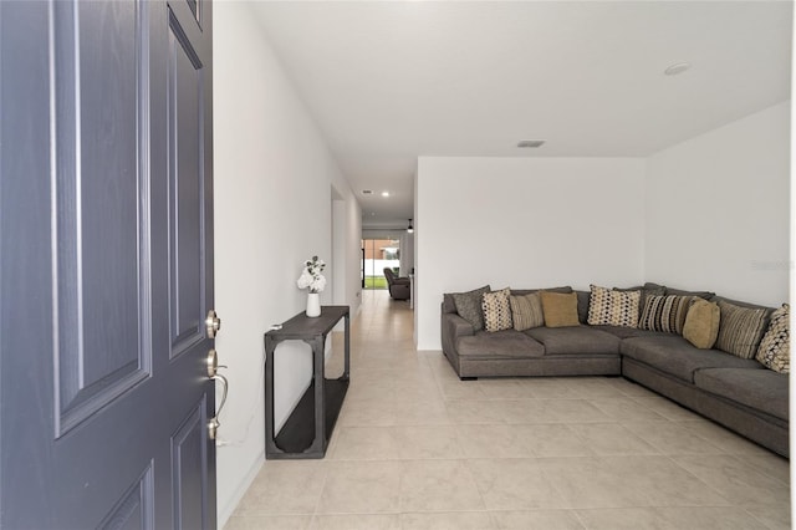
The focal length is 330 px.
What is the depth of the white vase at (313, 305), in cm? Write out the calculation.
Opposite edges: (313, 292), (313, 317)
Real span: about 21.0 cm
Apparent span = 317 - 292 = 25 px
Distance from the camera = focal length * real span / apparent span = 330 * 21.0 / 25 = 277.2 cm
